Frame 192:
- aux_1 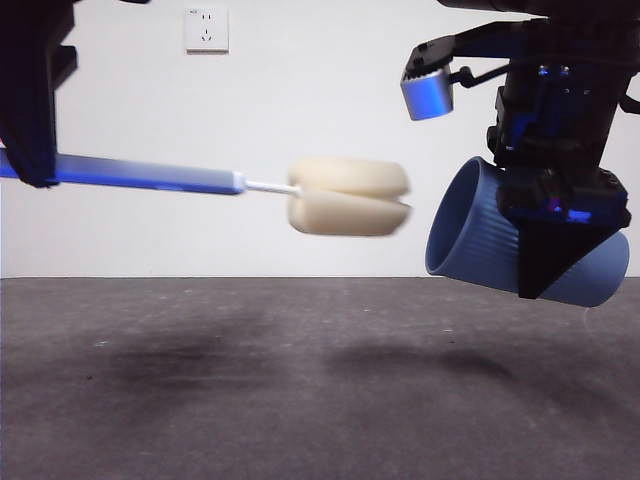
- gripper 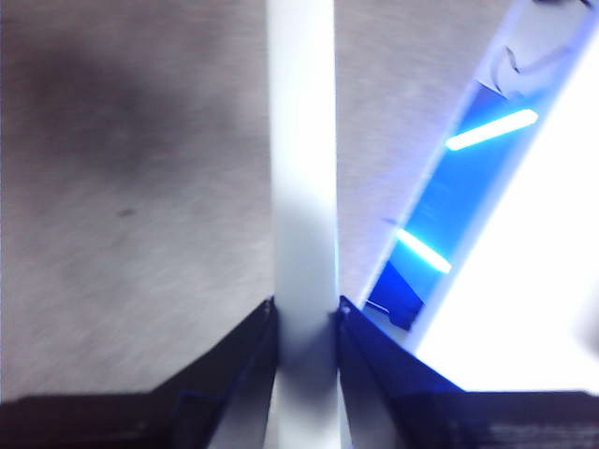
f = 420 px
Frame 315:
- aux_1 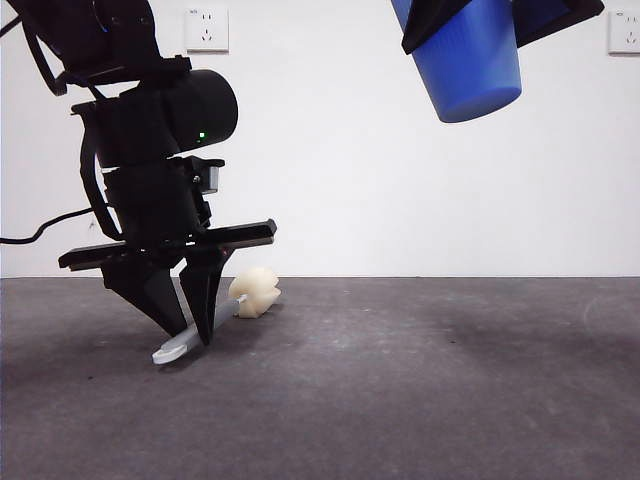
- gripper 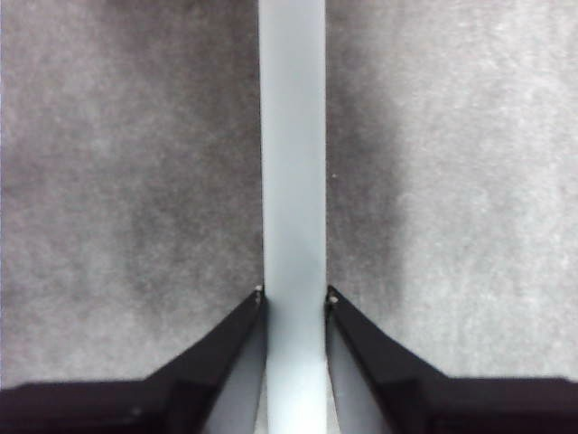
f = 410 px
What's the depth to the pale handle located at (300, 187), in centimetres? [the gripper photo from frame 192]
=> 11.5 cm
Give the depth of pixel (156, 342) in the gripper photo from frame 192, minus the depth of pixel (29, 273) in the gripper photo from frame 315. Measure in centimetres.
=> 12.8 cm
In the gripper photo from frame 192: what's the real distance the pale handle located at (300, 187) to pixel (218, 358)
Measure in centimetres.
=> 4.8 cm
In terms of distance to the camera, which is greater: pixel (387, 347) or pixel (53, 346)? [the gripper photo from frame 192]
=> Pixel (53, 346)
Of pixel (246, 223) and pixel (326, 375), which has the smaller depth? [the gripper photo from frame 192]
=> Pixel (326, 375)
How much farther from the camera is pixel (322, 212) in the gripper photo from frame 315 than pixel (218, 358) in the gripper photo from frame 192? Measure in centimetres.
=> 2.6 cm
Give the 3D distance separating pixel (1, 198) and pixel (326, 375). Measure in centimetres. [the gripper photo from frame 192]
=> 22.9 cm
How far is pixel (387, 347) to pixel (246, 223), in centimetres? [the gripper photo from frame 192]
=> 17.3 cm
